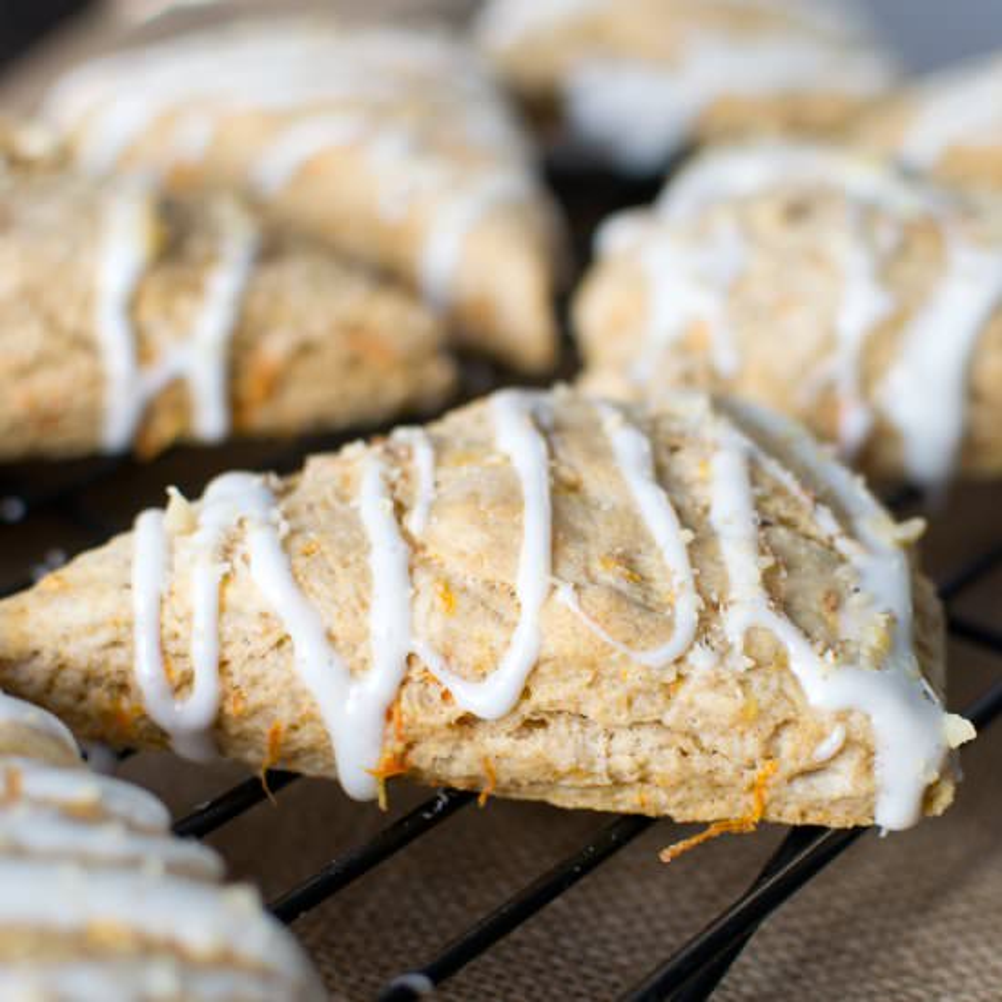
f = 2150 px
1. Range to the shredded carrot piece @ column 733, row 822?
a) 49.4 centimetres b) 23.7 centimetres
b
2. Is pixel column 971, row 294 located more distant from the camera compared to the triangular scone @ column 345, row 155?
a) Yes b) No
b
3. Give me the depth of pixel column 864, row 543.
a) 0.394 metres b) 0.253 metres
b
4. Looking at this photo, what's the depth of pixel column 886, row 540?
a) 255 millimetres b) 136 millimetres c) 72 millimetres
a
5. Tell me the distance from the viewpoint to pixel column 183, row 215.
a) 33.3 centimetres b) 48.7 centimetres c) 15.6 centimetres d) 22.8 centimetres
a
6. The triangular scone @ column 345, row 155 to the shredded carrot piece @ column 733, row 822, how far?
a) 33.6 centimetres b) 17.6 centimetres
b
